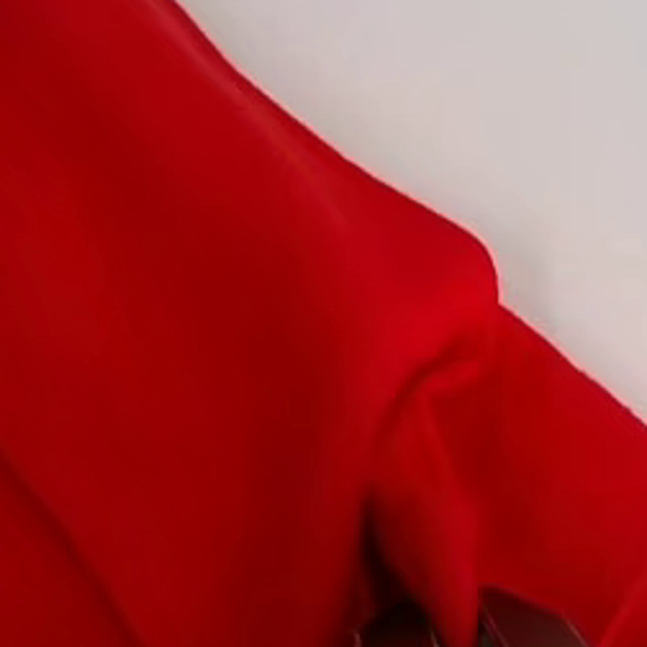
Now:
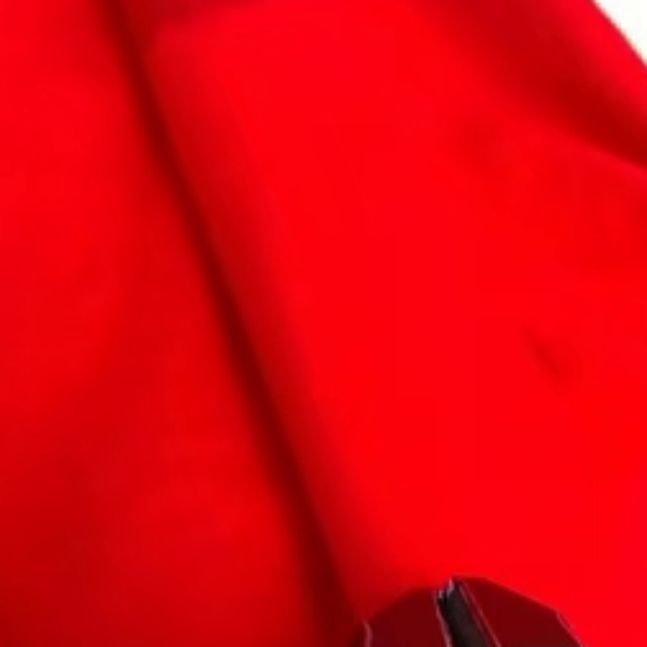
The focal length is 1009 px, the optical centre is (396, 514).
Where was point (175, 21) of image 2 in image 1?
out of view
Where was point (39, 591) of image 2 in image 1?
out of view
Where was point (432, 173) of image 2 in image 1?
out of view
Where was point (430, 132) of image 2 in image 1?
out of view
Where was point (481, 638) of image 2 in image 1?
on the gripper
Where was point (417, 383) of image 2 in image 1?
out of view
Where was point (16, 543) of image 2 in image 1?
out of view
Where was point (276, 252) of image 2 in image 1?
out of view
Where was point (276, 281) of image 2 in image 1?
out of view
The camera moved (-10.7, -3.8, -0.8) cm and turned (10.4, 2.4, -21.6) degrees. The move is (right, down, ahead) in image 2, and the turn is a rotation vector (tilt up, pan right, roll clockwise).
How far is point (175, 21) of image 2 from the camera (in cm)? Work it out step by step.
In image 1: out of view, so can't triangulate
Estimated depth ≈ 14.3 cm
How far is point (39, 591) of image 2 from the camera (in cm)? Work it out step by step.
In image 1: out of view, so can't triangulate
Estimated depth ≈ 10.4 cm
